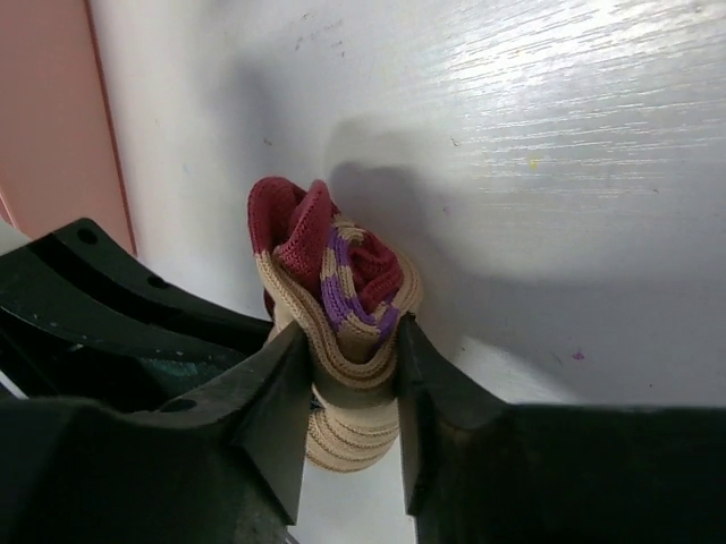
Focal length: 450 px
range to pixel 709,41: 75mm
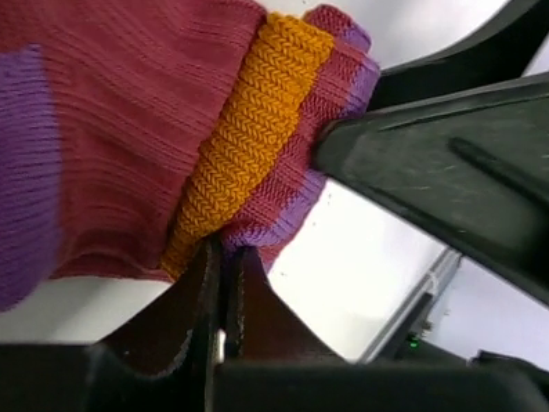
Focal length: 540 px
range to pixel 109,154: 123mm
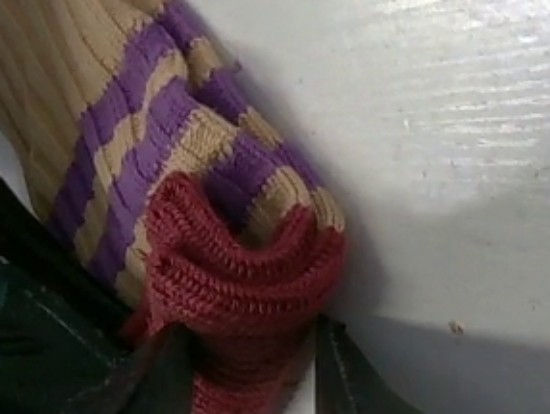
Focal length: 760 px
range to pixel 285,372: 149mm
